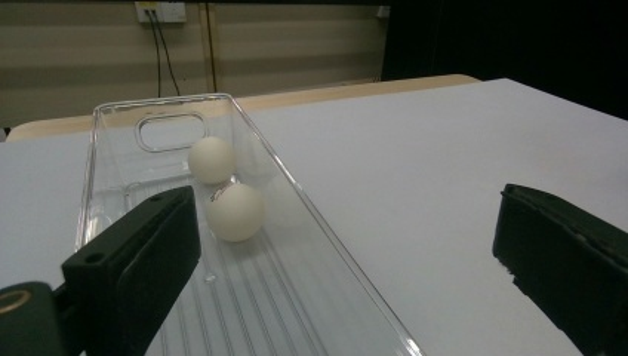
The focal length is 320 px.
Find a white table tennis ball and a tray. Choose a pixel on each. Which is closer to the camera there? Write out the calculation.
White table tennis ball: at (211, 156), depth ~ 26.8 cm
Tray: at (280, 297), depth ~ 19.8 cm
Comparison: 19.8 < 26.8
Answer: tray
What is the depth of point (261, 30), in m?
1.452
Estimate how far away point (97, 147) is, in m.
0.194
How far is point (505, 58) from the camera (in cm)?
104.8
